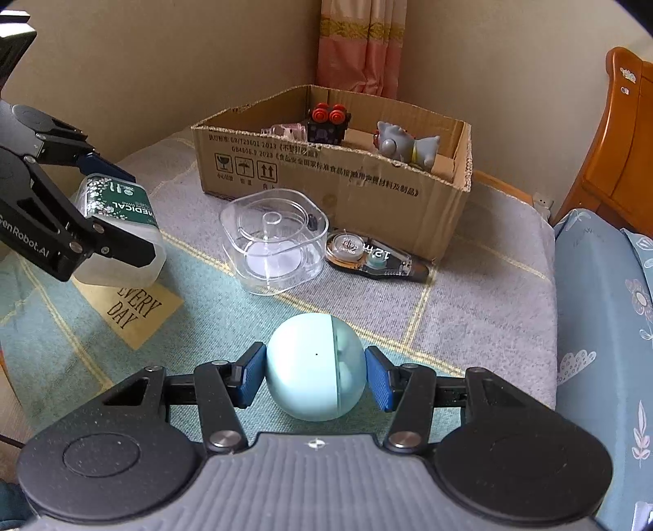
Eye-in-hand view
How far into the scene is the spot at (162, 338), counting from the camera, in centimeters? about 18.6 cm
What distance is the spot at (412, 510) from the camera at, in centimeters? about 3.7 cm
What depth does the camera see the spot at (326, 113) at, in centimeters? about 33.2 cm
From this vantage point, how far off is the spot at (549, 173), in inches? about 31.8 in
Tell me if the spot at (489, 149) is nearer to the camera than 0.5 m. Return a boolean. false
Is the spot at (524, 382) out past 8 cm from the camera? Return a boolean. true
